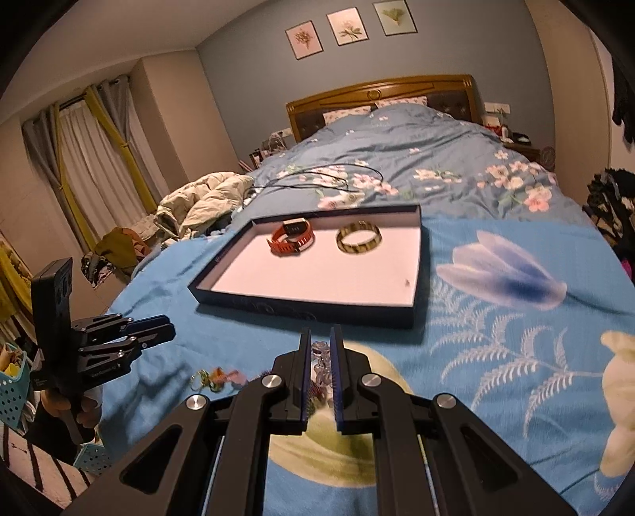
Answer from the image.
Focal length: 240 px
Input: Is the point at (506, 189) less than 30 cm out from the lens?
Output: Nope.
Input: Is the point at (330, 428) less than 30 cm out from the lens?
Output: Yep.
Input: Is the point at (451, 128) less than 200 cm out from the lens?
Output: Yep.
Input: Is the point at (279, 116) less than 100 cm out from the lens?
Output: Nope.
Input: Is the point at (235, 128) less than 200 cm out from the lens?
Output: Nope.
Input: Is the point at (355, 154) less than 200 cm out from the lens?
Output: Yep.
